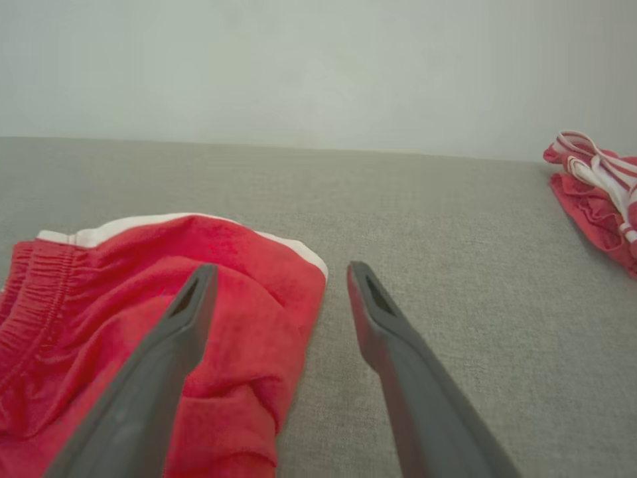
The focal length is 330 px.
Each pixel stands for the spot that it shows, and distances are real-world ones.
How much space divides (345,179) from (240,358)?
22.9 centimetres

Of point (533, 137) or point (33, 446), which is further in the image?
point (533, 137)

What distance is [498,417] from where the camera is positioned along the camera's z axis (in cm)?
15.2

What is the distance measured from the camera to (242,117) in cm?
54.8

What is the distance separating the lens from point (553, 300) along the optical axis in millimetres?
205

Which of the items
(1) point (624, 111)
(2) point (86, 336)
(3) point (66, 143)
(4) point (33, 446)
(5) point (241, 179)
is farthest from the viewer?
(1) point (624, 111)

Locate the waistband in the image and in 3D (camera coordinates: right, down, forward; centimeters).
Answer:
(2, 332), at (-12.7, 3.7, 11.6)

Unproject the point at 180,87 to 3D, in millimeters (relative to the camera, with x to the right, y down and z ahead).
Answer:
(-224, -247, 533)

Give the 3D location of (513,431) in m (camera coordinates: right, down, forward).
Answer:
(0.090, 0.089, 0.148)

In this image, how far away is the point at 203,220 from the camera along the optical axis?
6.75 inches

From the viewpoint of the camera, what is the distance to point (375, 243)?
0.792 feet

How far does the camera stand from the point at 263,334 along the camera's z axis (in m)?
0.13

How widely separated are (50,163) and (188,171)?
0.522 ft

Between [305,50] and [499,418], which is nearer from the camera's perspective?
[499,418]

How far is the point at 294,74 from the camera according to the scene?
19.67 inches

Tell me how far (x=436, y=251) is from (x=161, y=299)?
18.1 cm

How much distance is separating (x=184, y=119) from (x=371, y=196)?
42.3cm

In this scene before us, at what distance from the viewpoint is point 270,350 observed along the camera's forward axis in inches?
5.05
